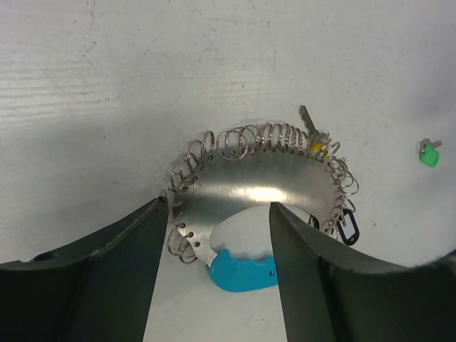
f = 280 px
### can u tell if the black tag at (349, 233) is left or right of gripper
right

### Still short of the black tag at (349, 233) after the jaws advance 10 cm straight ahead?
nope

